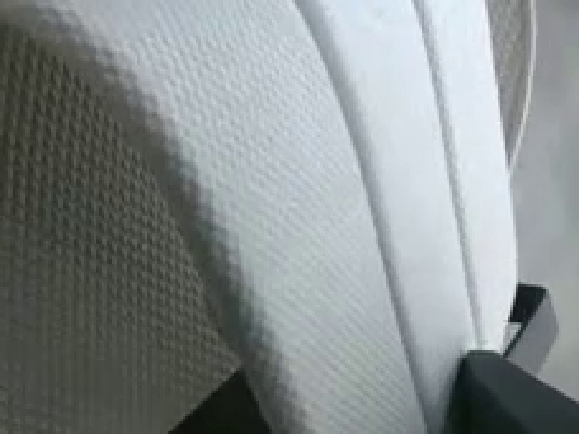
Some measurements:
estimated depth of point x=313, y=224:
82 mm
camera-to-point x=565, y=41 distance:
2389 mm
less depth (point x=278, y=74 vs point x=572, y=206):
point x=278, y=74
depth to point x=265, y=163:
78 mm
point x=113, y=1 depth from viewpoint:
73 mm
point x=278, y=74 ↔ point x=438, y=414 distance:
46 mm
spatial distance point x=265, y=163 to point x=313, y=224:
9 mm
